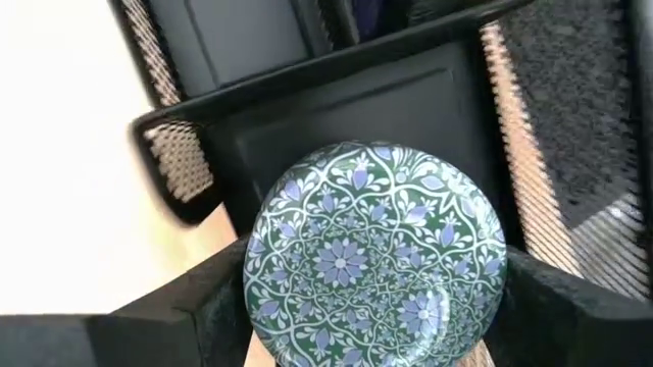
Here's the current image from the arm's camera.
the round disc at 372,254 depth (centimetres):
8
